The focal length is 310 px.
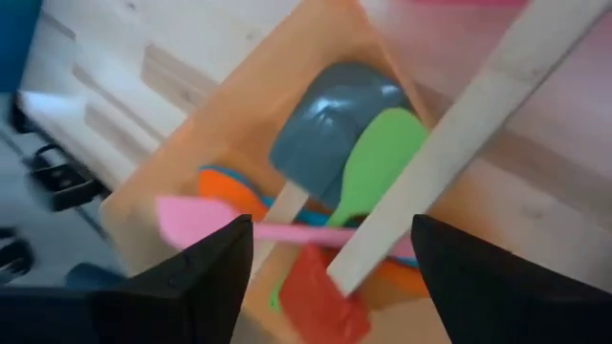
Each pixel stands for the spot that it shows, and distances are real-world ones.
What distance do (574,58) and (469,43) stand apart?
0.149 feet

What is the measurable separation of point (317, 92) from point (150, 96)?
17.6 centimetres

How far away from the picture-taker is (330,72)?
0.616 ft

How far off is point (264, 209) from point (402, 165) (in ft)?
0.379

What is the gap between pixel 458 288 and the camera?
79mm

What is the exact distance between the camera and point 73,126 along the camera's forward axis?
1.162 feet

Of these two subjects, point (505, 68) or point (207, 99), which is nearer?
point (505, 68)

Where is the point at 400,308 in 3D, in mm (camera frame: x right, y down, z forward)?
(66, 94, 214)

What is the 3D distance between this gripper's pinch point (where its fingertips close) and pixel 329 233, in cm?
8.0

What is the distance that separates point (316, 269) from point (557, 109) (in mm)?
150

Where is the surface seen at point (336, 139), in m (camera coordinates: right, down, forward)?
(0.018, -0.020, 0.185)

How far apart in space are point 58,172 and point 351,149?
0.336 metres

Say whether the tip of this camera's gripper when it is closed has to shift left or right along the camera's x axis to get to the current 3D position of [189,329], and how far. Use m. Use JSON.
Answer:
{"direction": "left", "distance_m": 0.033}

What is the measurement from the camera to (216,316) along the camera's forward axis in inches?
2.84

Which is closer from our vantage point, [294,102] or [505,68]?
[505,68]

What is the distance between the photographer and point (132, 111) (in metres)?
0.298

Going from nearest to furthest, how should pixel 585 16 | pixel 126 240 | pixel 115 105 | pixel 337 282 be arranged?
pixel 585 16
pixel 337 282
pixel 126 240
pixel 115 105

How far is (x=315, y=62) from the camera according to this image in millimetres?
200

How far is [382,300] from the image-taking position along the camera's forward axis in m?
0.218

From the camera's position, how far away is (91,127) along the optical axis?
337 millimetres

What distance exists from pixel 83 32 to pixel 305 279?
32.0 cm

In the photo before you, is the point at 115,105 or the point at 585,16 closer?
the point at 585,16

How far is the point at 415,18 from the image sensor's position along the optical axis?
167 millimetres

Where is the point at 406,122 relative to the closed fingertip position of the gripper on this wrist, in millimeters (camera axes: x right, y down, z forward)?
(39, -43, 42)

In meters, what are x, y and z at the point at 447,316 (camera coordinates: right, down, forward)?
(0.039, 0.040, 0.085)

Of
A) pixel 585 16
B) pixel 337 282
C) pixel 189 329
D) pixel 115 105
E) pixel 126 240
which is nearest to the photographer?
pixel 189 329

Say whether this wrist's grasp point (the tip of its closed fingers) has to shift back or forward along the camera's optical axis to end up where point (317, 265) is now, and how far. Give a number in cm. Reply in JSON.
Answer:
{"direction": "forward", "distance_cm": 7.4}
